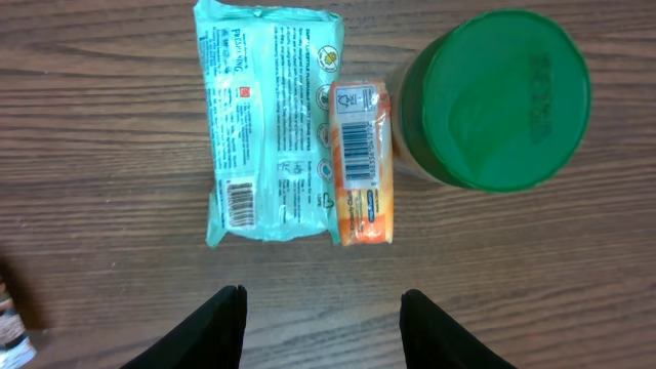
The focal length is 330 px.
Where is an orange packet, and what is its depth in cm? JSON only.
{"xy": [361, 129], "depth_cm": 14.4}
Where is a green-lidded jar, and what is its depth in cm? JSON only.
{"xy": [493, 97], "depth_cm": 11.8}
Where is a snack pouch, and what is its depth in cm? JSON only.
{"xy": [270, 47], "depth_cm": 16.2}
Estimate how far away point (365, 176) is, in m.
0.147
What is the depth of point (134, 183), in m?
0.189
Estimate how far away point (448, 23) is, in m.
0.197
